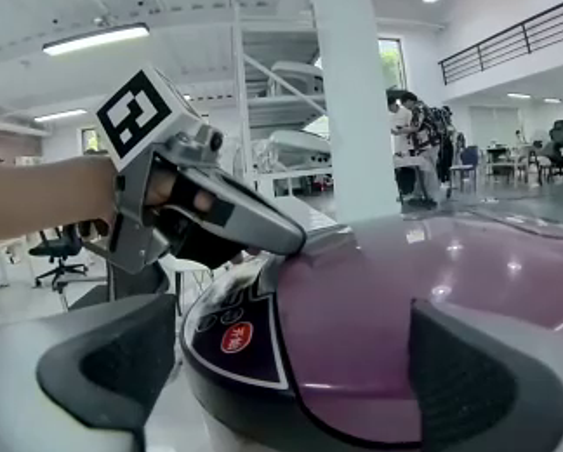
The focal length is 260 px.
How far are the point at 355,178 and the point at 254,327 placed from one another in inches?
46.78

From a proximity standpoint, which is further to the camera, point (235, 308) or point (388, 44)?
point (388, 44)

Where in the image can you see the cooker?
(483, 289)

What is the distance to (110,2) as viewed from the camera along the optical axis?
1797 mm

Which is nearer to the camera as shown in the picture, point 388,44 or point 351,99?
point 351,99

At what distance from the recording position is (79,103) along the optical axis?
4029 mm

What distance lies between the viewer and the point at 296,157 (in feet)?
4.79

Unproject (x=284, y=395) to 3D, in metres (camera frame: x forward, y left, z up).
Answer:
(0.115, -0.001, -0.078)

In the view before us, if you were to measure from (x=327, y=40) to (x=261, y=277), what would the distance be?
4.502 feet

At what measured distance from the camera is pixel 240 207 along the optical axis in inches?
7.07

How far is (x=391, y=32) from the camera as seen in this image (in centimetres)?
591.3

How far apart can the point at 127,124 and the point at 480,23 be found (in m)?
8.36

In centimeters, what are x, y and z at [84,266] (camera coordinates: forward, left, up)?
(297.6, 249.9, -61.1)

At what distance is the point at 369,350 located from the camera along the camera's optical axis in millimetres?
120

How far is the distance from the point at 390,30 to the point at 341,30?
282.84 inches

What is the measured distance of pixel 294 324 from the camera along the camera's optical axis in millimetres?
149

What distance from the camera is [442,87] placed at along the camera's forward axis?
6.22 m

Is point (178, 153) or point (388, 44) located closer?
point (178, 153)
